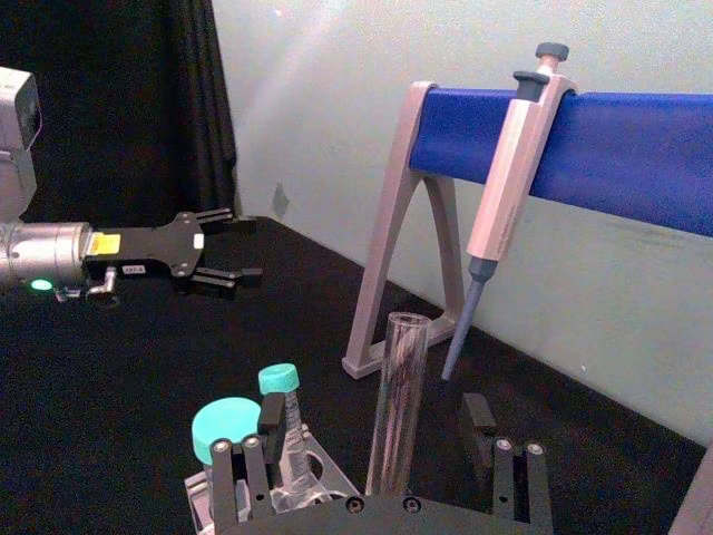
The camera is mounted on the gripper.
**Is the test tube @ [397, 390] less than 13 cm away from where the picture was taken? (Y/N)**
N.

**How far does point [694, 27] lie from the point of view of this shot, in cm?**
Around 30.0 cm.

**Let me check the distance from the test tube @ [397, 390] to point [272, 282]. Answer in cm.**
Around 48.6 cm.

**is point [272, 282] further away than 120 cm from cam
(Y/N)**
N.

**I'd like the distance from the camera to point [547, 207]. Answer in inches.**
Around 16.5 in.

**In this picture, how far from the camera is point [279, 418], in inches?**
Around 5.7 in.

